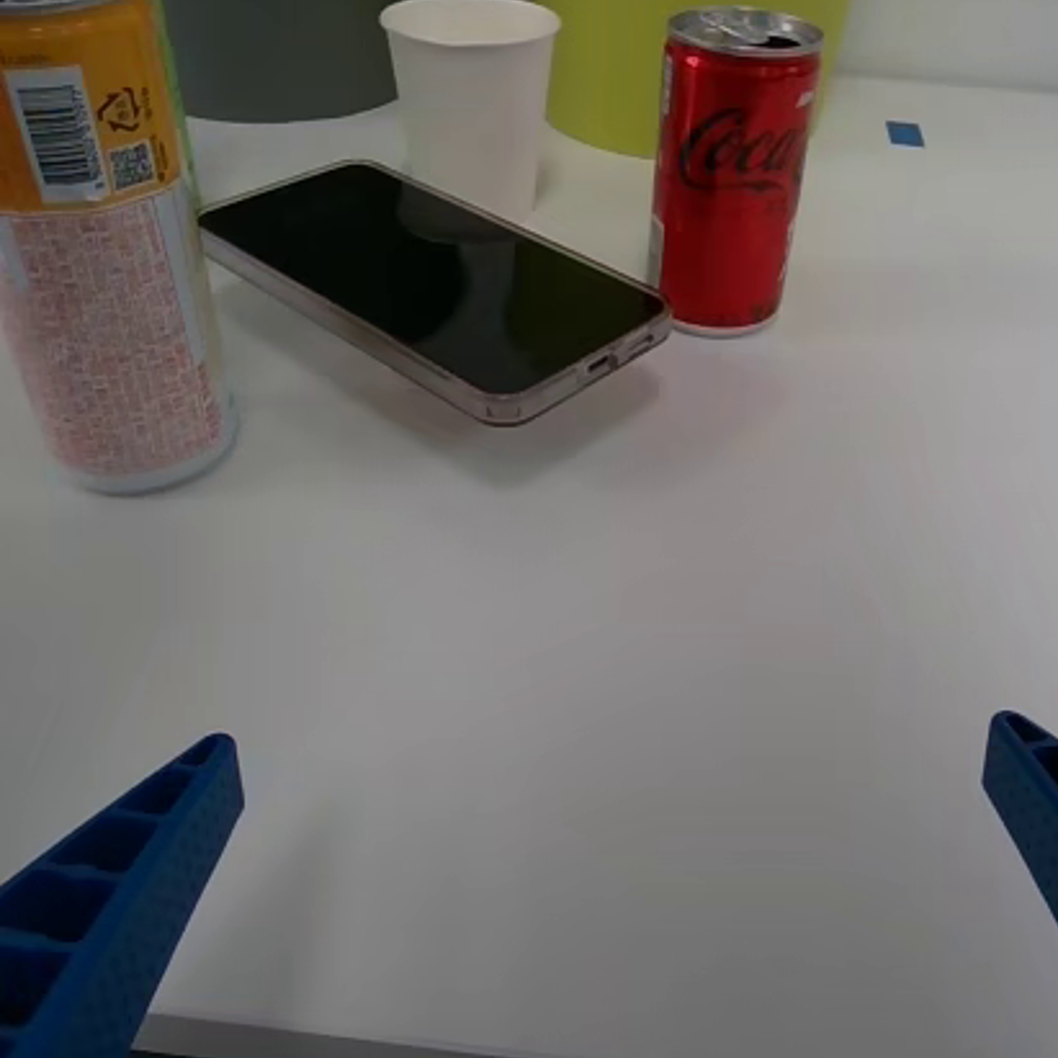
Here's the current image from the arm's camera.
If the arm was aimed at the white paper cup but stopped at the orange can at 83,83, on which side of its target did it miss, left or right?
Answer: Left.
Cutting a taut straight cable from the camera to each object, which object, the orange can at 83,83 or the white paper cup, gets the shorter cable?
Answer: The orange can.
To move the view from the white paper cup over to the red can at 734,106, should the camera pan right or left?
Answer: Right.
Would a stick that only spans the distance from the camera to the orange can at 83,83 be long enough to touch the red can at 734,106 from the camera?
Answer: No.
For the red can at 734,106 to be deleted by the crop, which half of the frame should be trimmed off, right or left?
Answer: Right.
